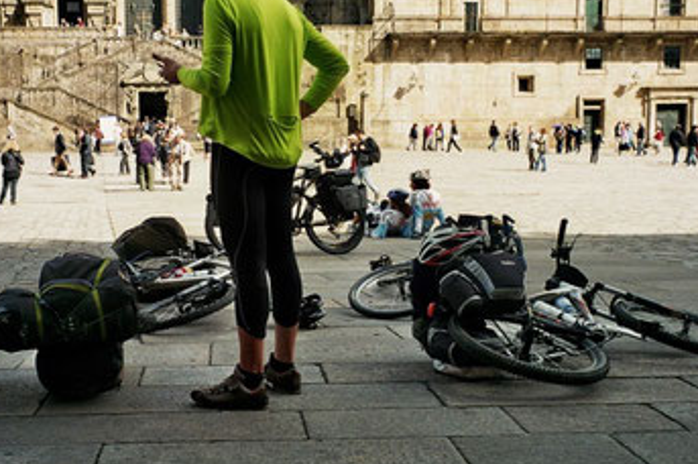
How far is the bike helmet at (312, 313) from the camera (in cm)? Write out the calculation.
Opposite edges: (311, 293), (311, 330)
Physical span ~ 24.7 cm
Apparent span = 330 - 293 = 37 px
Focal length ~ 950 px
Depth = focal length * physical span / apparent span = 950 * 24.7 / 37 = 634.2 cm
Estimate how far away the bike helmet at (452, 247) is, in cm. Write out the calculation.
Opposite edges: (416, 262), (478, 228)
Physical span ~ 38.5 cm
Apparent span = sqrt((478 - 416)**2 + (262 - 228)**2) = 71 px
Depth = focal length * physical span / apparent span = 950 * 38.5 / 71 = 515.1 cm
